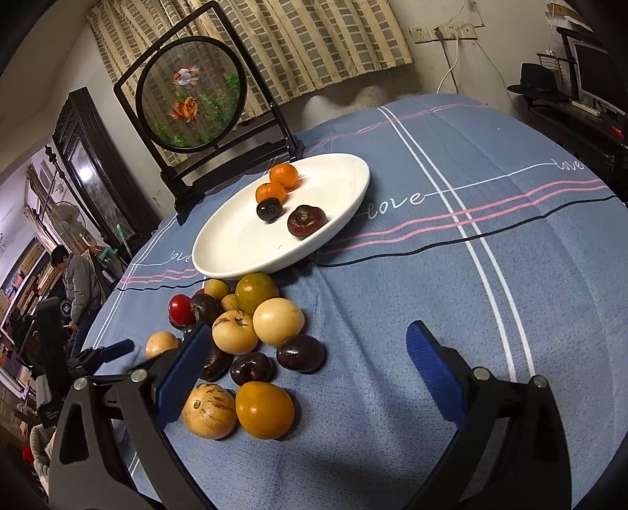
[request] How far is the spot at pixel (156, 240) away from the spot at pixel (138, 238)?
a) 63.1 centimetres
b) 123.2 centimetres
[reply] b
[request] Order the spot at pixel (435, 143) and the spot at pixel (348, 104) by distance to the camera: which is closest?
a) the spot at pixel (348, 104)
b) the spot at pixel (435, 143)
[reply] b
[request] how far the spot at pixel (348, 104) from the spot at pixel (435, 143)
a) 43.4 centimetres
b) 21.9 centimetres
c) 86.1 centimetres
[reply] c
